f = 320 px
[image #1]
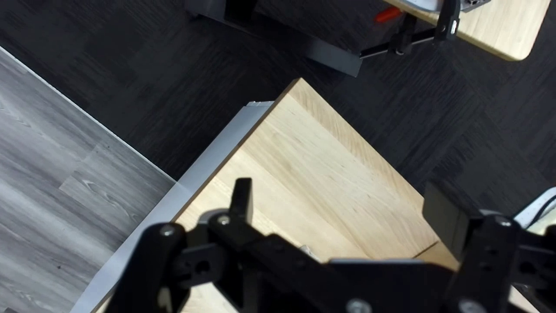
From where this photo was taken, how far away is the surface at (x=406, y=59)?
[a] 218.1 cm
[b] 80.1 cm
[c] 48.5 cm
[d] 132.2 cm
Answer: d
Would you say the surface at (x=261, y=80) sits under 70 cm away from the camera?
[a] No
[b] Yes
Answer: a
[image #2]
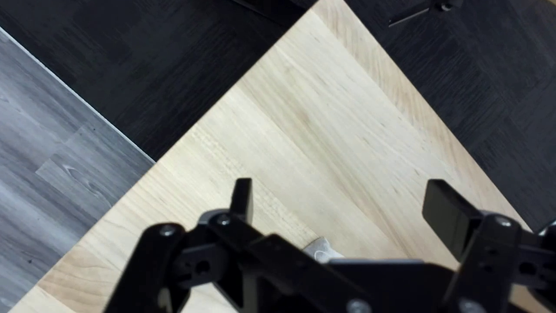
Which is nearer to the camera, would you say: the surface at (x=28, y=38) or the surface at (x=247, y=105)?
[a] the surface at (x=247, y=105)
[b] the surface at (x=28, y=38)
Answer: a
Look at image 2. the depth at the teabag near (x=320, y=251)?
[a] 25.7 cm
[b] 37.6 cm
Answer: a
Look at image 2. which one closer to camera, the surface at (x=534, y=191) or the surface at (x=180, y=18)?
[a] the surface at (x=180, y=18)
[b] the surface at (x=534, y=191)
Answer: a
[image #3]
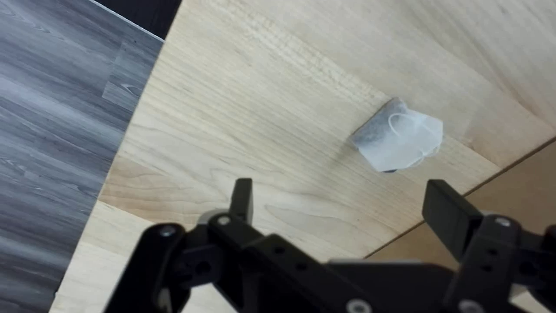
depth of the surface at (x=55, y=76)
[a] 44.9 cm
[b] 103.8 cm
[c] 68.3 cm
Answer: b
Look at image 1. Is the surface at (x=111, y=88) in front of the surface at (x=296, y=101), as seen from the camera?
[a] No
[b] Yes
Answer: a
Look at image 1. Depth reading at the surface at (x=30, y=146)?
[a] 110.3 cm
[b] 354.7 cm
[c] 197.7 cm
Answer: a
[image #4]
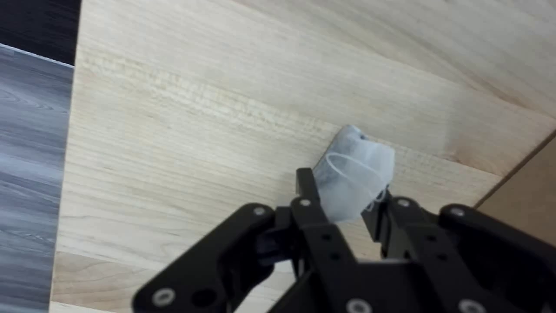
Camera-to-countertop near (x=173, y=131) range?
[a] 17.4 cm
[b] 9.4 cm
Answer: a
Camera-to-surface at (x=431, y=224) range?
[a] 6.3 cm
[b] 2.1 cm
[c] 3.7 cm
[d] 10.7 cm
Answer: d
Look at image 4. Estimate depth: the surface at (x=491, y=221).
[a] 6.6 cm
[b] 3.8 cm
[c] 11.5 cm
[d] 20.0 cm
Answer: c
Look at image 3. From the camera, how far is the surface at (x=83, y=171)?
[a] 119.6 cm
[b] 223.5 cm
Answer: a
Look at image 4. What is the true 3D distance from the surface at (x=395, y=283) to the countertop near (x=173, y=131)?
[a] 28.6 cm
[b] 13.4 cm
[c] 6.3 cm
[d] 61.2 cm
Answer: b
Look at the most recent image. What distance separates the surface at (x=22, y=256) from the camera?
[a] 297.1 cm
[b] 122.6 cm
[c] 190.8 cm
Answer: b
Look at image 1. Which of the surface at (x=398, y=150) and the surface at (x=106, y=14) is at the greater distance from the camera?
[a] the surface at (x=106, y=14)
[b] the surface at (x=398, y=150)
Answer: b
